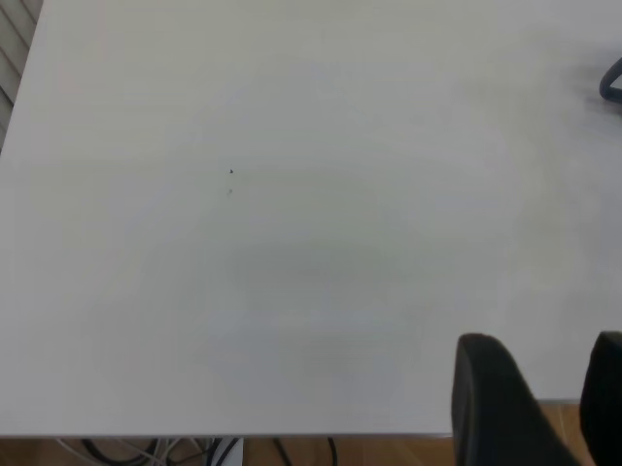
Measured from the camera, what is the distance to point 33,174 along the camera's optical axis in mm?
546

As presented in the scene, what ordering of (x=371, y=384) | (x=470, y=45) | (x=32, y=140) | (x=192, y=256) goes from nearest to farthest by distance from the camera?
(x=371, y=384)
(x=192, y=256)
(x=32, y=140)
(x=470, y=45)

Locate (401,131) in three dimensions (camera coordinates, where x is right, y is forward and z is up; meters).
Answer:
(0.080, 0.566, 0.103)

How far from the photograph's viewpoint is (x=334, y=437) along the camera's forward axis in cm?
44.4

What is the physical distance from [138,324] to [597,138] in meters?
0.444

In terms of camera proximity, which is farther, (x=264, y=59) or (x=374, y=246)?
(x=264, y=59)

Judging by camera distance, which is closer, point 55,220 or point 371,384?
point 371,384

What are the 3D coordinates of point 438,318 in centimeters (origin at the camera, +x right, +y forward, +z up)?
(9.8, 48.0, -6.4)

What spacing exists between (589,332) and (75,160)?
46.8 centimetres

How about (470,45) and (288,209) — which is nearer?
(288,209)

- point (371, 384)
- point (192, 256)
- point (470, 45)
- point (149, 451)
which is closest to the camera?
point (371, 384)

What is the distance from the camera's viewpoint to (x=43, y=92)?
1.930 feet

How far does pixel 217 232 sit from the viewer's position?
51.8 cm

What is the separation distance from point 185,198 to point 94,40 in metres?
0.220

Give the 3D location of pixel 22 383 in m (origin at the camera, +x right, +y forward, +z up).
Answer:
(-0.225, 0.460, -0.110)

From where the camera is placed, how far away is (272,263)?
19.83 inches

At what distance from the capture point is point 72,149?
557 millimetres

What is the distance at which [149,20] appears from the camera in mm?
631

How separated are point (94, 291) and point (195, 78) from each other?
23.7 centimetres

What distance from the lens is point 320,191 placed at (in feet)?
1.759

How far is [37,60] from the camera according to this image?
607 mm

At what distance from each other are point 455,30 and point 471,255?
0.260 m

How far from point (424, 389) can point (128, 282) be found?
25.4cm
